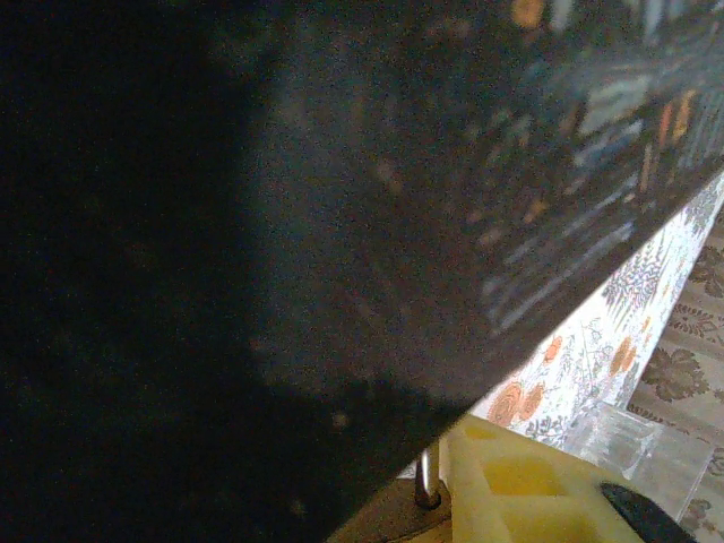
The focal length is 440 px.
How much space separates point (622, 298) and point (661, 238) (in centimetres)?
6.9

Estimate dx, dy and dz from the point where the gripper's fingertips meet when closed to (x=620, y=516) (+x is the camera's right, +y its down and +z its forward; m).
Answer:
(0.030, -0.004, -0.039)

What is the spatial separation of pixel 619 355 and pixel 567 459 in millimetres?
404

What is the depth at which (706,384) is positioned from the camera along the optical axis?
0.516 metres

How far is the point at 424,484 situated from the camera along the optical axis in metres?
0.071

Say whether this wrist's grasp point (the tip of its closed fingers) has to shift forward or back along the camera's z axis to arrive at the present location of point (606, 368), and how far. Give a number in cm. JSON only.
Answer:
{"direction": "forward", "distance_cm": 30.5}

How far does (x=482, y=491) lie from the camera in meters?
0.060

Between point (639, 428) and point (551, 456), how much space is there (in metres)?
0.355

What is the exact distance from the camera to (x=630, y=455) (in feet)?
1.124

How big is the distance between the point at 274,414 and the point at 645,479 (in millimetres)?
387

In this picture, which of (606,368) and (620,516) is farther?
(606,368)

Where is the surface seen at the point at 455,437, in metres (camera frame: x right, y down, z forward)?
(0.015, 0.029, 0.076)

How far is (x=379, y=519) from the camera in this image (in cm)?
6.8

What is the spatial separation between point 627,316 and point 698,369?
0.234m

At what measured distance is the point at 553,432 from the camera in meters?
0.353

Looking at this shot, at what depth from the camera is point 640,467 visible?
33.4 centimetres

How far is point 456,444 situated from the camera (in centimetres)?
7.4

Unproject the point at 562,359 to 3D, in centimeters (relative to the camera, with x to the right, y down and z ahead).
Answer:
(13.7, 6.1, 30.6)

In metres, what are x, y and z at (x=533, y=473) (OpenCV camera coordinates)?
(0.027, 0.032, 0.070)

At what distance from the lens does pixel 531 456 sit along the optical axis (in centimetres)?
7.0

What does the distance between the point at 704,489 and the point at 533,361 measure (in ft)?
1.337
